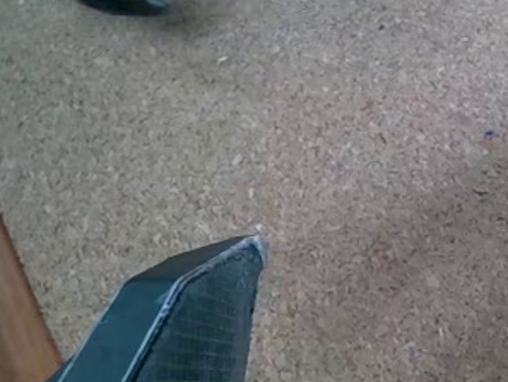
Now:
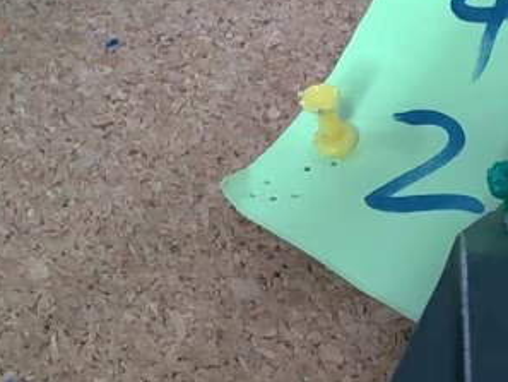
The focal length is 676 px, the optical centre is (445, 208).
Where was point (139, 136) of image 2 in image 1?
[505, 208]
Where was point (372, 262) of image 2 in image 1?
out of view
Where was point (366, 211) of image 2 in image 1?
out of view
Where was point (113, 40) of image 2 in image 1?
[490, 130]
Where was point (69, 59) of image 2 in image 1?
[458, 134]
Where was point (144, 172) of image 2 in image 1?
[507, 235]
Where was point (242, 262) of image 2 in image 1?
out of view
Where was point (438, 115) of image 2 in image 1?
out of view
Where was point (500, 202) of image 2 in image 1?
out of view
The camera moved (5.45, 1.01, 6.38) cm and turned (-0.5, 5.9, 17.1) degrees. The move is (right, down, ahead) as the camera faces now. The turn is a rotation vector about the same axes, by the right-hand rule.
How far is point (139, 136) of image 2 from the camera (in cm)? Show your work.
Match in image 1: (505, 208)
Lens distortion: small
Corrected for the turn = (505, 208) rotated by (0.5, -5.9, -17.1) degrees = (433, 195)
Shift in x = 433 - 139 = 294 px
Pixels from centre = 433 - 445 = -12 px
Depth = (focal length * move right - pixels from centre * move ahead) / shift = (676 * 5.45 - (-12) * 6.38) / 294 = (3684.2 - (-76.56)) / 294 = 3760.76 / 294 = 12.8 cm
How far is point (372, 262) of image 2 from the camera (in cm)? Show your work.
Match in image 1: out of view, so can't triangulate
Estimated depth: about 10.8 cm
